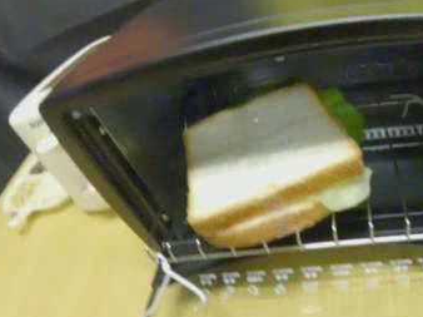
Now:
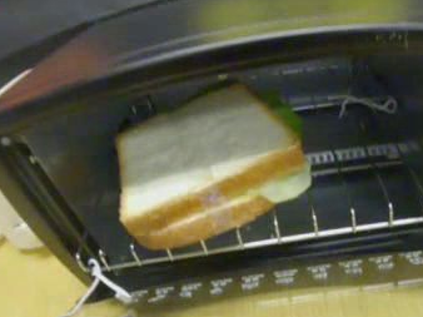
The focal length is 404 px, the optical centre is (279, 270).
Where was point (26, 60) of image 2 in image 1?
[94, 31]
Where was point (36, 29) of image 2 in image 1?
out of view
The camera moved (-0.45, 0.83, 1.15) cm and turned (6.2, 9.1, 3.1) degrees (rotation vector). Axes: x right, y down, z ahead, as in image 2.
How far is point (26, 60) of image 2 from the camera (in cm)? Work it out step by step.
Same point in image 1: (94, 31)
Lens distortion: too large to triangulate
Depth by eye ≈ 49.3 cm
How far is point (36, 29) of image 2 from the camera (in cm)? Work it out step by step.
Same point in image 1: out of view, so can't triangulate
Depth by eye ≈ 45.4 cm
